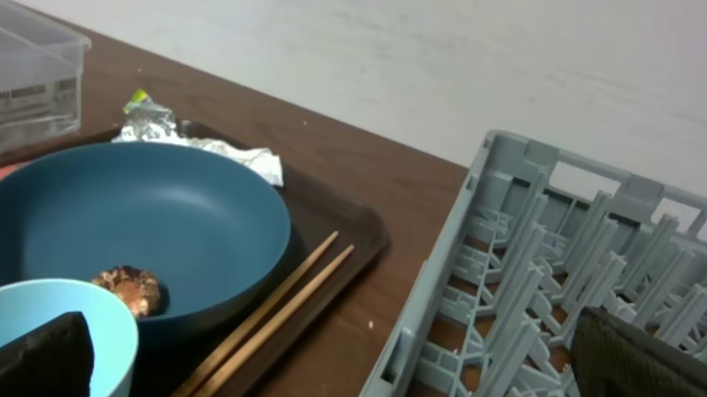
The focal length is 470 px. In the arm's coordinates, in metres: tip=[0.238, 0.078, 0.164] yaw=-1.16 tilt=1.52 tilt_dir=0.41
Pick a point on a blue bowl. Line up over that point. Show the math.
Blue bowl: at (12, 309)
Going straight down, the gripper lands: below the image
Error right in the image ≈ -0.126 m
Error up in the image ≈ 0.082 m
Image right, in the arm's axes = (cos(yaw), sin(yaw)) = (cos(-1.16), sin(-1.16)) = (0.399, -0.917)
Image up, in the arm's axes = (-sin(yaw), cos(yaw)) = (0.917, 0.399)
Move = error right × image right + error up × image up = -0.126 × (0.399, -0.917) + 0.082 × (0.917, 0.399) = (0.025, 0.148) m
Goal = tip + move = (0.238, 0.078) + (0.025, 0.148) = (0.263, 0.226) m
Length of the move = √(0.025² + 0.148²) = 0.150 m
Lined up before moving (within 0.02 m)? 0.150 ≥ 0.02, so no
